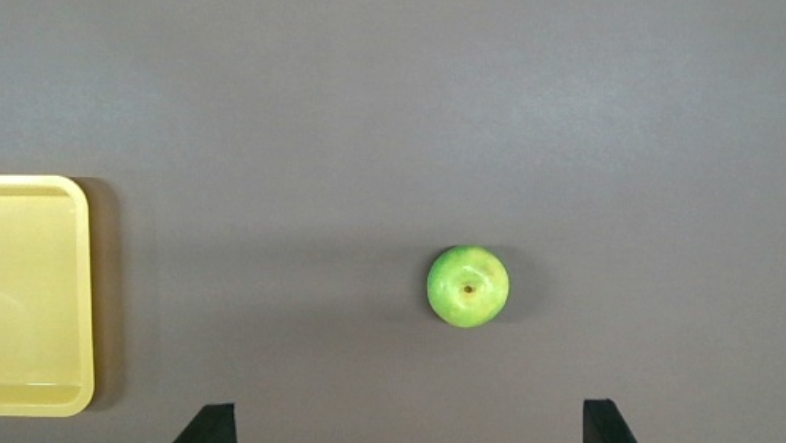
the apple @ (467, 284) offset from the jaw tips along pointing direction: 15.8 inches.
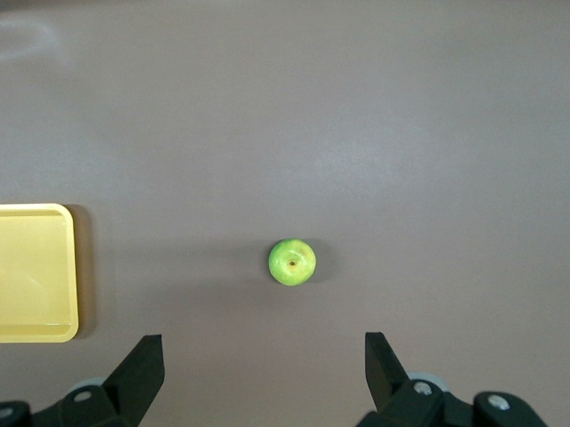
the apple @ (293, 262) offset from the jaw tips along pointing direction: 16.2 inches.
